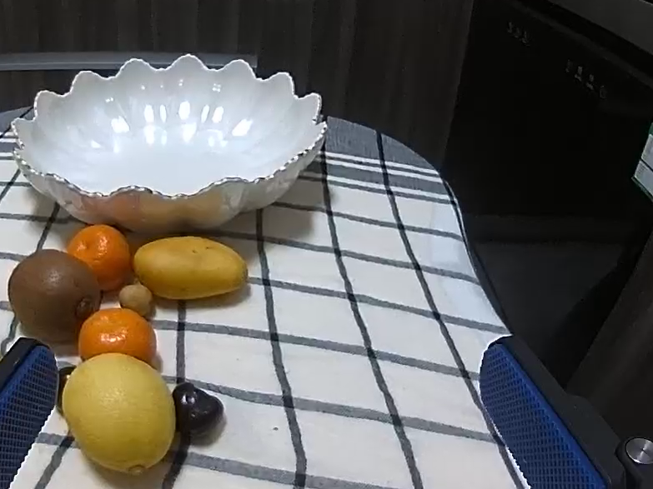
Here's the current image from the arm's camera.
Q: If you traced a finger across the picture starting from its left side, would it hit the dishwasher after the dark fruit @ (x=196, y=411)?
A: yes
Q: If the kiwi were shoved sideways into the mango, which side of the kiwi would take the hit, right or left, as the camera sees it?
A: right
Q: To separate the lemon from the dishwasher by inserting the gripper between them, on which side of the lemon does it enter in the image, left or right?
A: right
Q: Turning the picture 90 degrees anticlockwise into portrait, which half would hold the mango, the top or bottom?
A: bottom
Q: Sorting by position in the frame with the lowest in the image listed first, which of the kiwi or the lemon comes first?
A: the lemon
